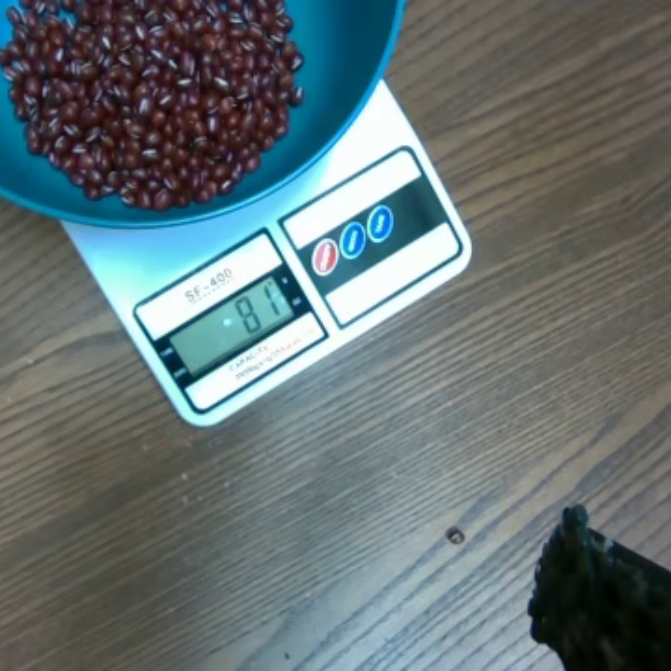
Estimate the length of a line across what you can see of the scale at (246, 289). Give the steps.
Physical span ≈ 15.1 cm
Edge pixels: (126, 331), (424, 153)
Apparent span = √((424 - 126)² + (331 - 153)²) = 347 px
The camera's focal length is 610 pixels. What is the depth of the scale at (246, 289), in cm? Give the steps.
Depth = focal length × physical span / apparent span = 610 × 15.1 / 347 = 26.5 cm
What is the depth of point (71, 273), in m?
0.277
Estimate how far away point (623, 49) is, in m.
0.296
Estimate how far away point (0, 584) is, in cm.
27.3
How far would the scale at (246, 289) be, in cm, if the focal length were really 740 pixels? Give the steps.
Depth = focal length × physical span / apparent span = 740 × 15.1 / 347 = 32.2 cm
